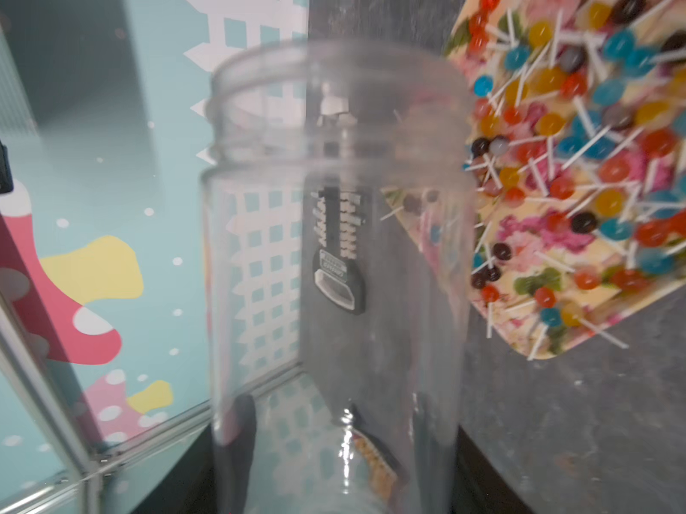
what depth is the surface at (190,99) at Close to 15.1 in.
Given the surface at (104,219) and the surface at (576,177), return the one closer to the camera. The surface at (576,177), by the look of it.
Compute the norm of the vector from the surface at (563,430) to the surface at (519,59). Estimated: 11.0 in.
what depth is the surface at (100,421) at Around 19.8 in.
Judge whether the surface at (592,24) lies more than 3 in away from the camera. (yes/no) Yes
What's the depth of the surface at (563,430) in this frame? Roughly 10.0 in from the viewpoint.
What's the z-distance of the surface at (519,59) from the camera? About 8.3 in.
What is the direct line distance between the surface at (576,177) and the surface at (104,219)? Somewhere around 20.7 in.
